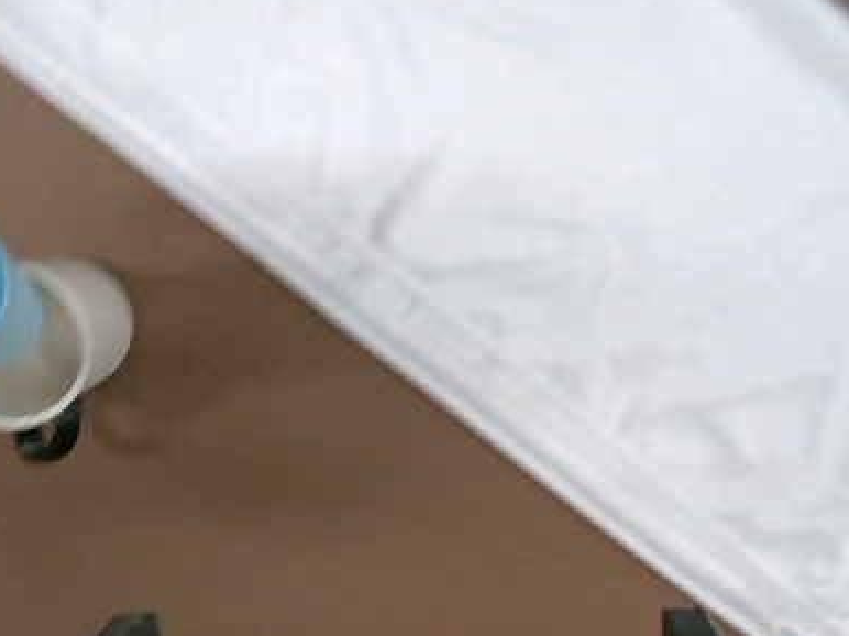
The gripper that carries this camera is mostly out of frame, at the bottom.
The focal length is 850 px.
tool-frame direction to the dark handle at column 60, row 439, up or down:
Down.
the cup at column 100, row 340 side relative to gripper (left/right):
Left.
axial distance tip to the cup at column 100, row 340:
32.1 cm.
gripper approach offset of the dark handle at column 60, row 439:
35.5 cm.
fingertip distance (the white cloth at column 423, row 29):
41.8 cm.
